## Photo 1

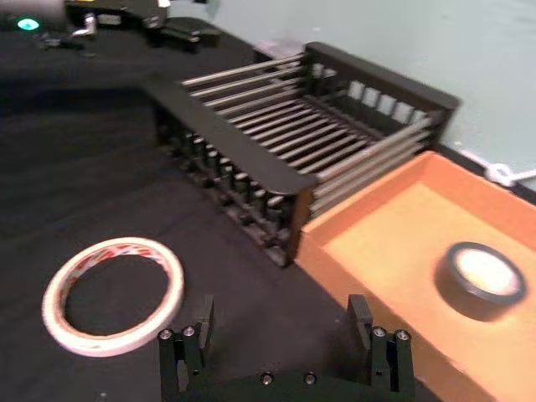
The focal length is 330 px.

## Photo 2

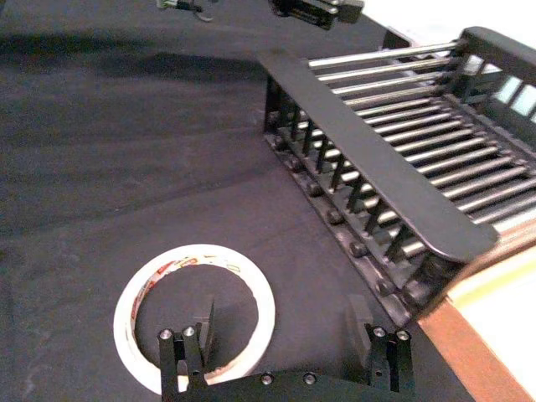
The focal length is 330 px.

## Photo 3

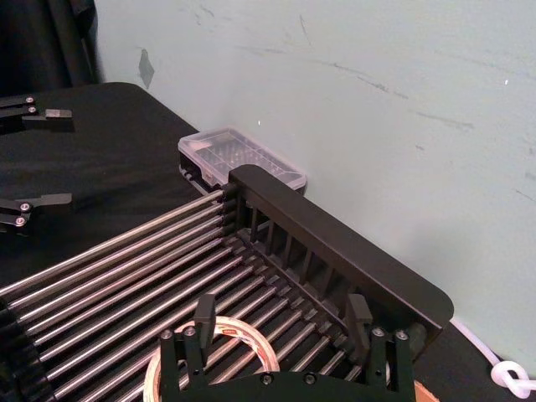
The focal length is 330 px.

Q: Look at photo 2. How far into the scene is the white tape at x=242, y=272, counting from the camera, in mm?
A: 219
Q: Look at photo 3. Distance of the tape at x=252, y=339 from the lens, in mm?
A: 254
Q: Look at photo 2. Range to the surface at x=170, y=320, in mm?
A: 199
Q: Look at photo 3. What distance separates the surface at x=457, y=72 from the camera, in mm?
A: 234
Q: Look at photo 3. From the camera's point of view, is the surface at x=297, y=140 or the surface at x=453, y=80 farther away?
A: surface at x=297, y=140
